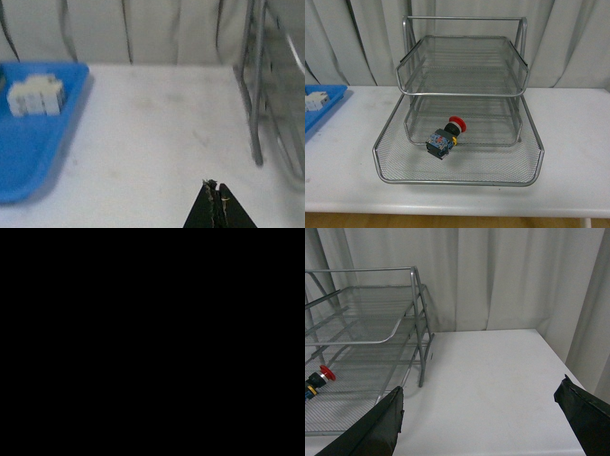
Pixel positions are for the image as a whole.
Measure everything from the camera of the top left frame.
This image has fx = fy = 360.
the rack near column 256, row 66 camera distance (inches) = 18.8
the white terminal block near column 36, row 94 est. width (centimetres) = 8.2
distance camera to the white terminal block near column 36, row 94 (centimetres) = 53.7
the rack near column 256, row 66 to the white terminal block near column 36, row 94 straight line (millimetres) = 323
